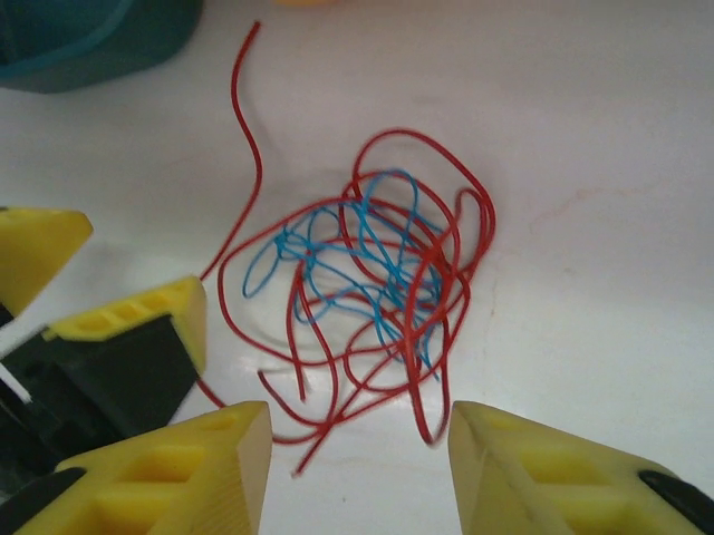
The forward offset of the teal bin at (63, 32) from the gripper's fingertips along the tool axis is 9.1 inches.
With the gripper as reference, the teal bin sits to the left.
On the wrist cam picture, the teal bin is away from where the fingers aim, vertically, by 3.2 inches up.
